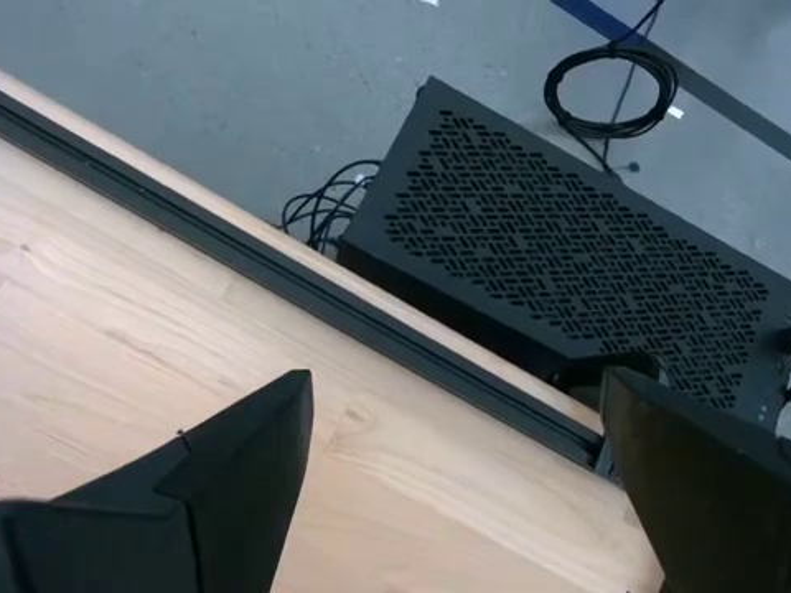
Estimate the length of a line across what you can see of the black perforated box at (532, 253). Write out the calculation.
True size ≈ 59.1 cm
Opposite edges: (382, 168), (780, 394)
Apparent size = √((780 - 382)² + (394 - 168)²) = 458 px
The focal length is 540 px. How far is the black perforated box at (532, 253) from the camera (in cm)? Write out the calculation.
Depth = focal length · true size / apparent size = 540 · 59.1 / 458 = 69.7 cm
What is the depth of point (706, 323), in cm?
68.6
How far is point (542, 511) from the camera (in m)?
0.318
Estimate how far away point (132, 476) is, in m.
0.063
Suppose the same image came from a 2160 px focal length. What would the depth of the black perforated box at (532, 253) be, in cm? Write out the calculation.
Depth = focal length · true size / apparent size = 2160 · 59.1 / 458 = 278.7 cm
